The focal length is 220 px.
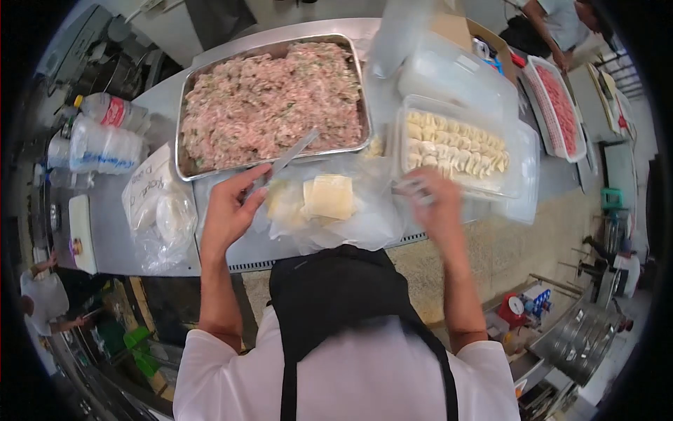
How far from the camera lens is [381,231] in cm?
47.5

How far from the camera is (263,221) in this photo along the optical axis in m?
0.485

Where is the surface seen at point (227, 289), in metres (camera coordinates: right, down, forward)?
(-0.166, 0.121, 0.282)

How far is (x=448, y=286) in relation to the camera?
0.313 m

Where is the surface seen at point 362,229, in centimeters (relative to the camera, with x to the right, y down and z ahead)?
(6.1, 4.4, 49.4)

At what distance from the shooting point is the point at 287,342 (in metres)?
0.199

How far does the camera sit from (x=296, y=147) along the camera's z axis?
30.6 cm

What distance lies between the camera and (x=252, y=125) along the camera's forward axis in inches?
17.26

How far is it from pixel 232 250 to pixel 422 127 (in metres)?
0.536

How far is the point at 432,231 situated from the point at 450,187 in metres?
0.066

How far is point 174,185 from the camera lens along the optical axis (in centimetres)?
41.8

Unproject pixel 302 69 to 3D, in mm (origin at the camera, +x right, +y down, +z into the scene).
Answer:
(-82, -337, 435)

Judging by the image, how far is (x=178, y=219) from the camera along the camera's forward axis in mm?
425

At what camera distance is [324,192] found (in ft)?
1.491

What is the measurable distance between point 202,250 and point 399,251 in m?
1.335

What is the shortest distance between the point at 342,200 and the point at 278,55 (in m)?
0.411

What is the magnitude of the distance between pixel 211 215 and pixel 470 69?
0.689m
